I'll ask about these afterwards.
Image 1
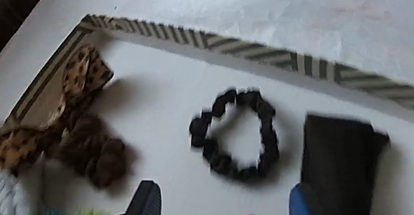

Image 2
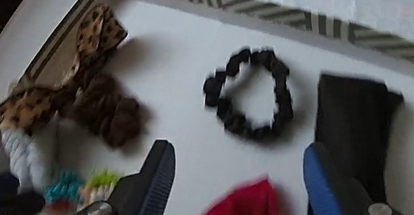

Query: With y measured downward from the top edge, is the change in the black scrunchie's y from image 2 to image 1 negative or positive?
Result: positive
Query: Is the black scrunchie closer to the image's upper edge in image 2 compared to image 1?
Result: yes
